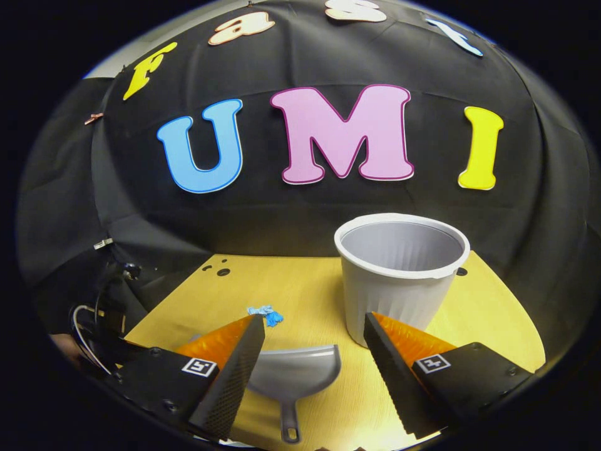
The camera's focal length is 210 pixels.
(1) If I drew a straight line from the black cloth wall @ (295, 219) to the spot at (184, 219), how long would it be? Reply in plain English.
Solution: Somewhere around 497 mm.
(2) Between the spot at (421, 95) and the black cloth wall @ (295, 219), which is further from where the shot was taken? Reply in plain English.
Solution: The black cloth wall @ (295, 219) is deeper.
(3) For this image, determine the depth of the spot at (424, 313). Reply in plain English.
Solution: Looks like 220 mm.
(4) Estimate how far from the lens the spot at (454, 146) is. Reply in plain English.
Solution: 419 mm.
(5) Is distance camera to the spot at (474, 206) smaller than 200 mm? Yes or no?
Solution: No.
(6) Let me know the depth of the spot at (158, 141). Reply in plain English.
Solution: Maybe 609 mm.
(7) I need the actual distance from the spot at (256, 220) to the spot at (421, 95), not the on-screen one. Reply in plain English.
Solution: Roughly 711 mm.
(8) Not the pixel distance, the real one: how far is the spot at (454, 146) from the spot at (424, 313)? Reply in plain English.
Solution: About 536 mm.
